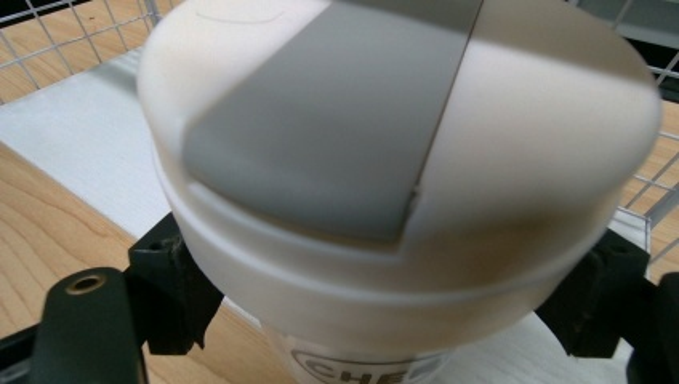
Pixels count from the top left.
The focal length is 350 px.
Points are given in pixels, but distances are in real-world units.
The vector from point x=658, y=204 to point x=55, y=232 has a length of 32.1 centimeters.
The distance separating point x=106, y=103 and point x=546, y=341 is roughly 30.0 centimeters.
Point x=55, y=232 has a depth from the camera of 19.0 centimeters.
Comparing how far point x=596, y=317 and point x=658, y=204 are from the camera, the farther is point x=658, y=204.
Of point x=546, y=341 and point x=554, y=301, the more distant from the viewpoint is point x=546, y=341.
